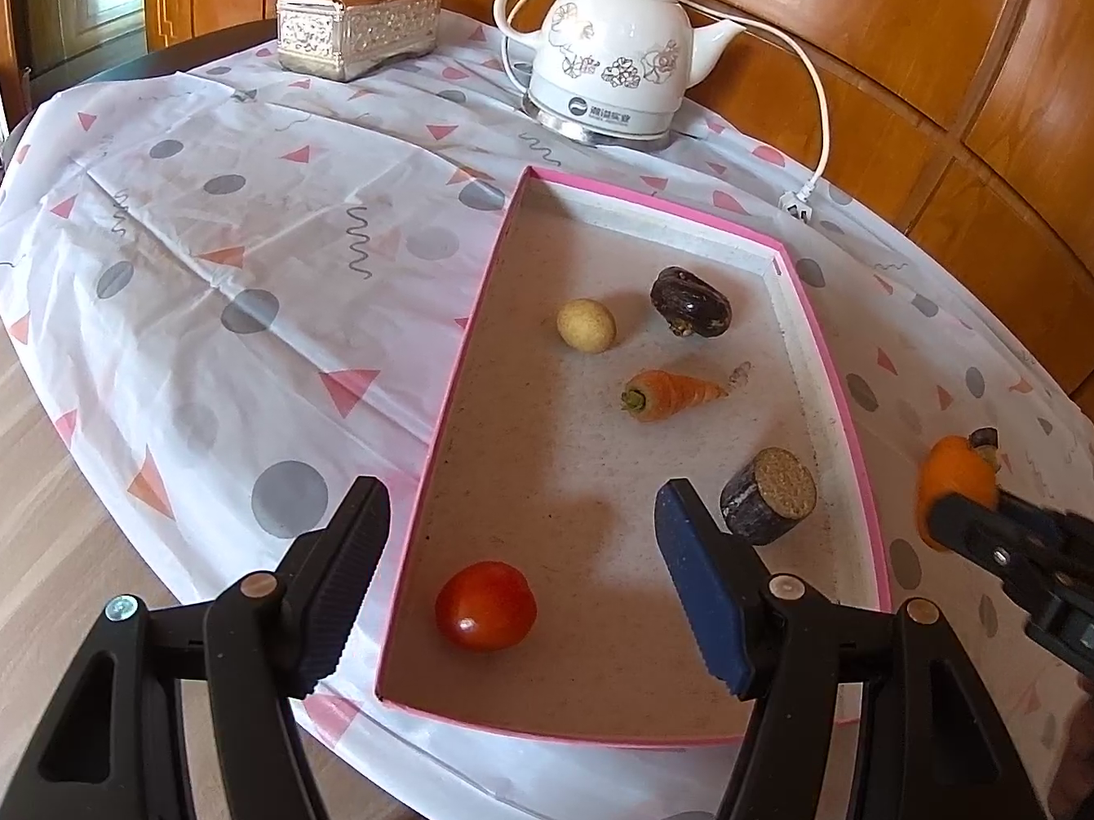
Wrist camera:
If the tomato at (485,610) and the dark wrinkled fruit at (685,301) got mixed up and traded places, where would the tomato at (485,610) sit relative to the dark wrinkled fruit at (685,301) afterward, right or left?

right

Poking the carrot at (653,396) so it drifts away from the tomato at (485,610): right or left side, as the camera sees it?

left

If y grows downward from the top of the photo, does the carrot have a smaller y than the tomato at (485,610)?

yes

